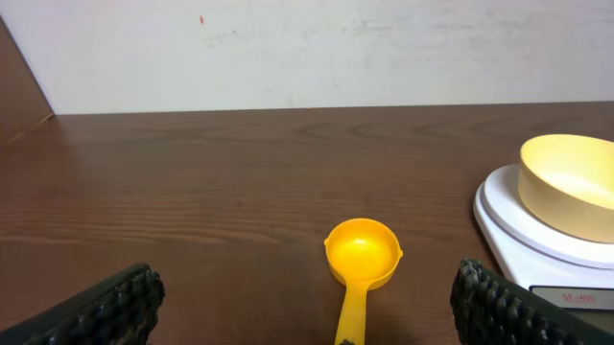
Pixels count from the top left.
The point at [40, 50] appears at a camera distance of 22.0 inches.
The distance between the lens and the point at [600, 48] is 21.8 inches.
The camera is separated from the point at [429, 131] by 19.8 inches.
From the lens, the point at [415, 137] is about 19.3 inches away.
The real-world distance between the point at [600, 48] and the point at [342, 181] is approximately 21.7 inches.
